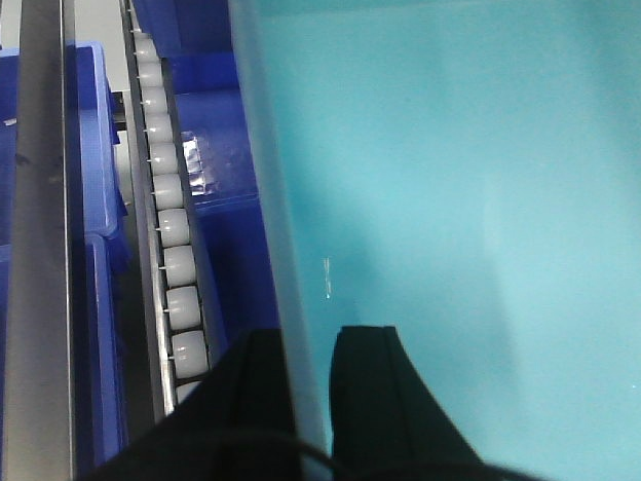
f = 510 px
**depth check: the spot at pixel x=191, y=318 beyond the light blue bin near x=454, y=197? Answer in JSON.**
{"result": true}

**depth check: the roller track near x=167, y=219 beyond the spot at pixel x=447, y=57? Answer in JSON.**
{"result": true}

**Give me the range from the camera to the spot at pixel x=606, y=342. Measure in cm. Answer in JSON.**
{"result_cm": 20.1}

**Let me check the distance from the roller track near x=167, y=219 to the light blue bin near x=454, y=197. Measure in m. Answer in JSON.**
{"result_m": 0.302}

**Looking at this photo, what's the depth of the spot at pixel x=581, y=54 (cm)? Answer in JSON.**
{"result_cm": 21.4}

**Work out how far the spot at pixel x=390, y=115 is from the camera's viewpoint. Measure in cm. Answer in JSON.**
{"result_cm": 20.8}

